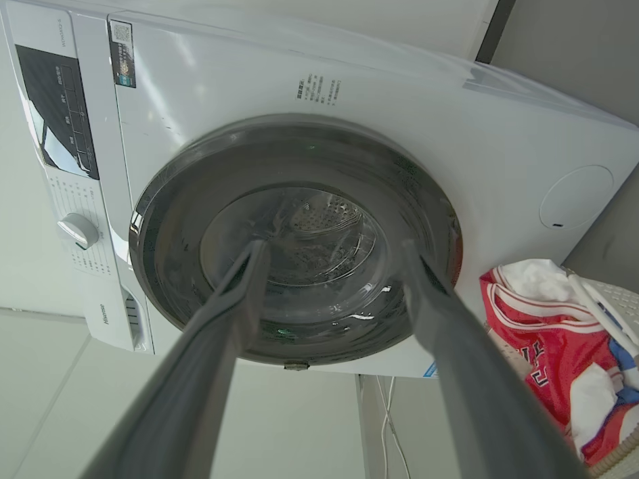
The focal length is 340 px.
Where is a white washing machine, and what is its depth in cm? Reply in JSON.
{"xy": [237, 126], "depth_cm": 37.3}
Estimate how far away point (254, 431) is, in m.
1.264
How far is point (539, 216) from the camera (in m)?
0.507
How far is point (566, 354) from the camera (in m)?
0.491
